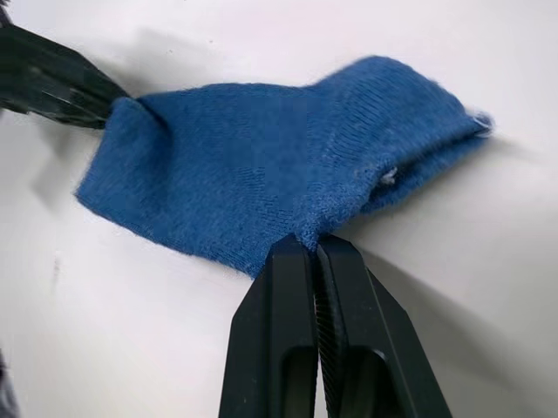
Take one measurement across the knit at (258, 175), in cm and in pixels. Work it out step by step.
Actual size ≈ 14.6 cm
Opposite edges: (84, 204), (485, 138)
Size in the image = √((485 − 84)² + (204 − 138)²) = 406 px
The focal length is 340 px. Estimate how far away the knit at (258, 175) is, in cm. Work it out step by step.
Depth = focal length × actual size / size in the image = 340 × 14.6 / 406 = 12.2 cm
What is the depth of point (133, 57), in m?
0.21
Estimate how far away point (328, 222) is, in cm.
9.4
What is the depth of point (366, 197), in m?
0.10
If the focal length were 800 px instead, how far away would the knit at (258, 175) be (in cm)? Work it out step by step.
Depth = focal length × actual size / size in the image = 800 × 14.6 / 406 = 28.8 cm
